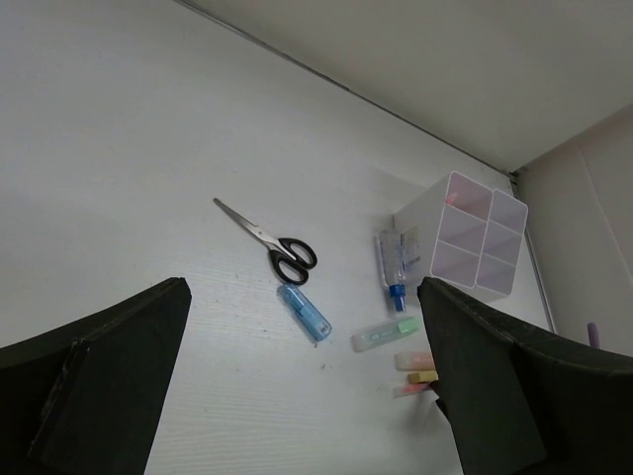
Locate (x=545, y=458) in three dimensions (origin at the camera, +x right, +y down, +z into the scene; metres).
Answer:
(0.043, 0.041, 0.072)

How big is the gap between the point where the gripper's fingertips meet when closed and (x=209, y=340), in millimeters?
298

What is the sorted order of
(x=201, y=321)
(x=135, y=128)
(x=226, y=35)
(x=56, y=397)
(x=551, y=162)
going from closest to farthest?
1. (x=56, y=397)
2. (x=201, y=321)
3. (x=135, y=128)
4. (x=226, y=35)
5. (x=551, y=162)

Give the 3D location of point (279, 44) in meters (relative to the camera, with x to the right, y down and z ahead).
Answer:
(-0.071, -0.351, 0.678)

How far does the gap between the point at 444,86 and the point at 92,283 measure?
0.690m

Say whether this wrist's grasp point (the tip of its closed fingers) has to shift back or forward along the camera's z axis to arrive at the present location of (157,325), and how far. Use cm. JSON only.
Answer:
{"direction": "back", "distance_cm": 2.9}

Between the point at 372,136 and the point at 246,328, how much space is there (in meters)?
0.448

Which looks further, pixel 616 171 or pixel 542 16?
pixel 616 171

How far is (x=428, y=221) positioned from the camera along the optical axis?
22.71 inches

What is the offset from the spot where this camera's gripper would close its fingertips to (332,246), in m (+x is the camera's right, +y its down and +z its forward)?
(0.025, -0.011, 0.410)

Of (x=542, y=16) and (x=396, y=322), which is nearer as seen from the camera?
(x=396, y=322)

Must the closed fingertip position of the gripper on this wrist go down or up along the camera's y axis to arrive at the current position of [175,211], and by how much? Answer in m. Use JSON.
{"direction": "up", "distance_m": 0.053}

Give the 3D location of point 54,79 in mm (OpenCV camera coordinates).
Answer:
(-298, -184, 431)

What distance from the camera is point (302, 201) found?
0.563 meters

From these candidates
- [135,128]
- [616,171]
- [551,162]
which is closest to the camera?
[135,128]

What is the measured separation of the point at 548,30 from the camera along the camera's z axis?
0.639 metres

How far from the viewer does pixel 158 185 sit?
1.475 ft

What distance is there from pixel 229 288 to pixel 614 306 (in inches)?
30.02

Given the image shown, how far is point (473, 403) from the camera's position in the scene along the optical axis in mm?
101

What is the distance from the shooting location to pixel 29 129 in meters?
0.396

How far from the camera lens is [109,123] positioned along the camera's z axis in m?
0.446

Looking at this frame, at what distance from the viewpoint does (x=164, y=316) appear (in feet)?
0.417

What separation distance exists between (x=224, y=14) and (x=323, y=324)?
20.63 inches

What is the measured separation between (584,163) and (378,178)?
1.795 feet

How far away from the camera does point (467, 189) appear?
1.960 feet

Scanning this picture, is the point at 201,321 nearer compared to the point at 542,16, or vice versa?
the point at 201,321

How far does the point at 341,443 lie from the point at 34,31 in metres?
0.593
